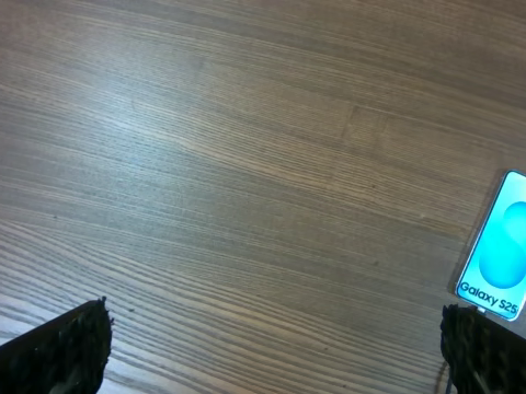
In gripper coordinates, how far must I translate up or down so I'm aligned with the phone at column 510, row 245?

13.6 cm down

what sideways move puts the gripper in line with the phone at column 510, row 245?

23.9 cm to the right

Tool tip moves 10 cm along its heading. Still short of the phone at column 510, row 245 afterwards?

yep

